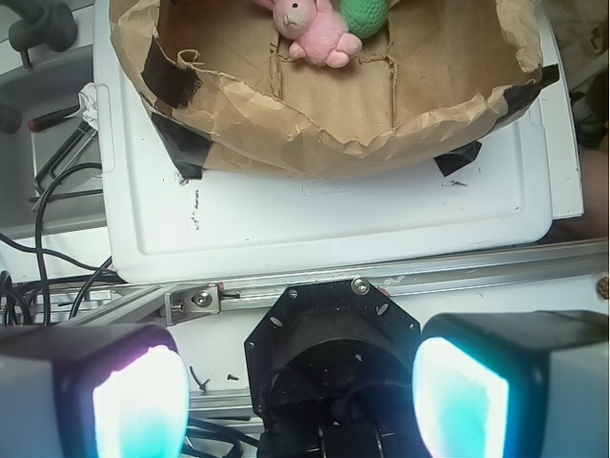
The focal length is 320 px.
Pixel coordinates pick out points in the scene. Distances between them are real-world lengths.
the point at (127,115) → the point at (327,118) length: 0.188m
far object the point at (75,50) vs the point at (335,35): the point at (75,50)
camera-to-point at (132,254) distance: 0.283m
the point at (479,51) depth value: 0.240m
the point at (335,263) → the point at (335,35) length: 0.190m
